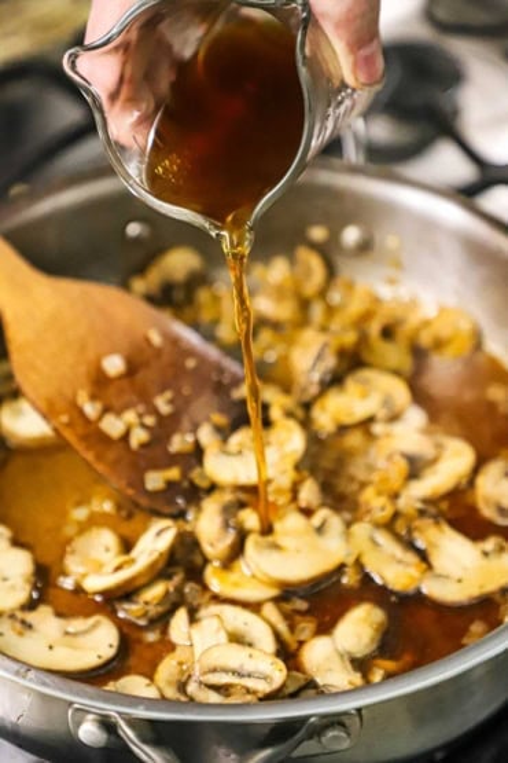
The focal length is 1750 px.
The actual length of the skillet handle @ (278, 752) is close to 3.4 in.
From the viewpoint of this photo, the sliced mushroom @ (298, 549) is 24.7 in away.
The sliced mushroom @ (298, 549) has a width of 1.0 in.
The actual length of the sliced mushroom @ (298, 549) is close to 1.5 in.
Straight-line distance, the sliced mushroom @ (298, 549) to the skillet handle @ (278, 752): 4.3 in.
